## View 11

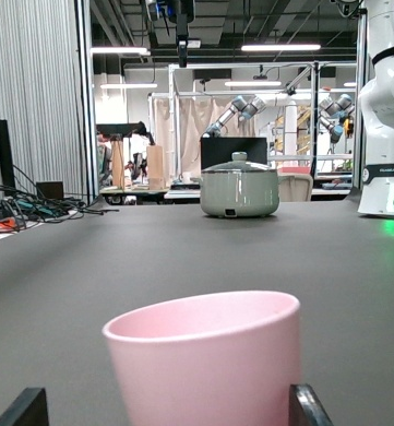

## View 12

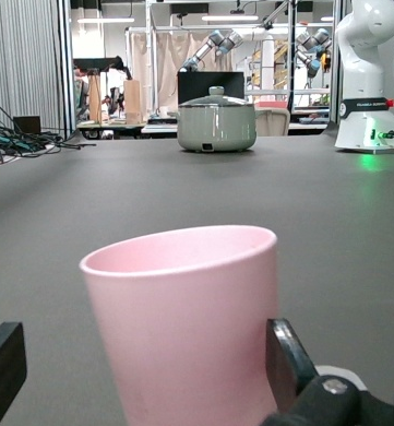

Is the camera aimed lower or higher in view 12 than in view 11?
Lower
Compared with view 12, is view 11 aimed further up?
Yes
